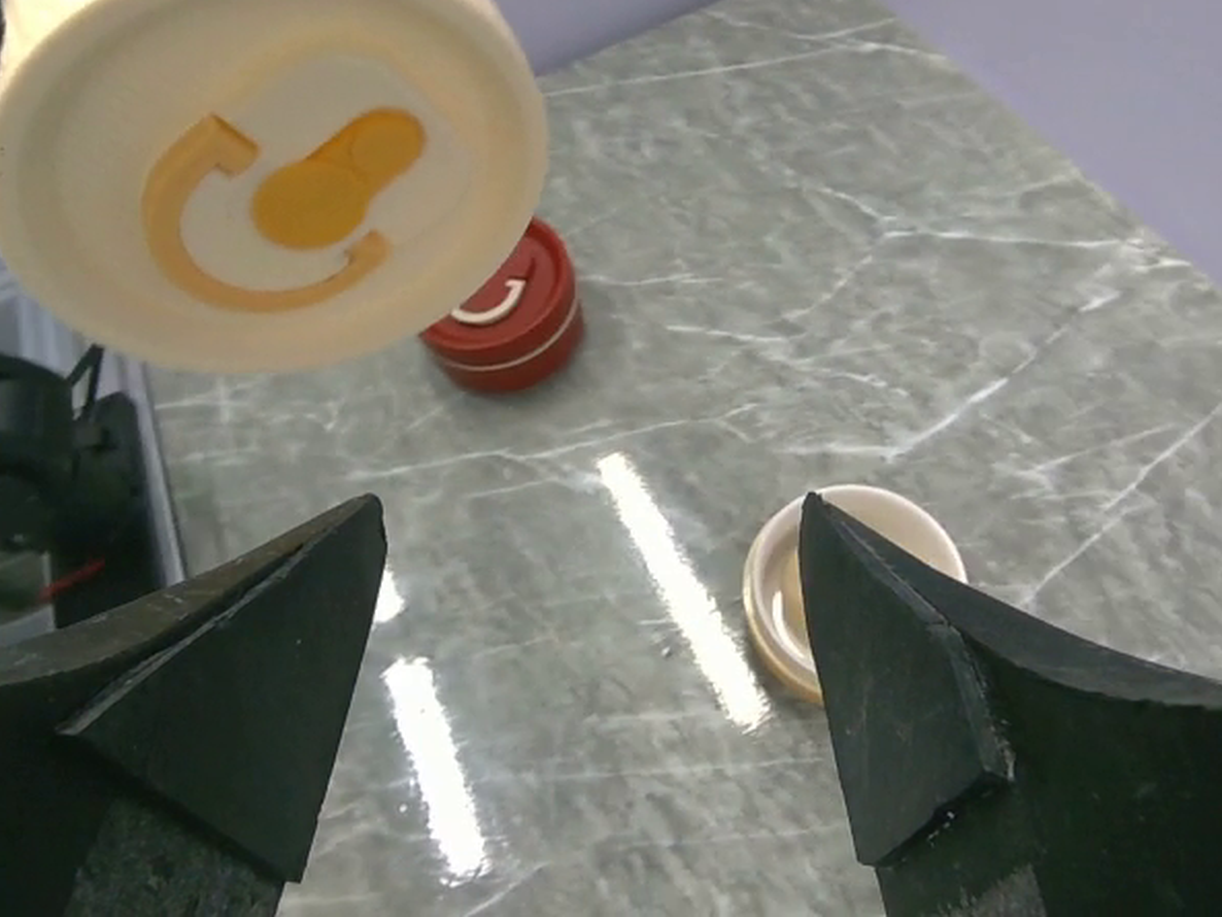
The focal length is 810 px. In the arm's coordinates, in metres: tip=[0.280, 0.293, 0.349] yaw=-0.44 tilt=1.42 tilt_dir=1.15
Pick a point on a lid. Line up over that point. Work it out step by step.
Lid: pixel (524, 308)
Where the gripper would land: (688, 774)
Error right in the image ≈ -0.093 m
Error up in the image ≈ 0.275 m
Image right, in the arm's axes = (cos(yaw), sin(yaw)) = (cos(-0.44), sin(-0.44)) = (0.905, -0.426)
Image up, in the arm's axes = (-sin(yaw), cos(yaw)) = (0.426, 0.905)
Move = error right · image right + error up · image up = -0.093 · (0.905, -0.426) + 0.275 · (0.426, 0.905) = (0.033, 0.288) m
Target = tip + move = (0.280, 0.293) + (0.033, 0.288) = (0.313, 0.581) m
Length of the move = √(0.033² + 0.288²) = 0.290 m
Lined up before moving (within 0.02 m)? 0.290 ≥ 0.02, so no
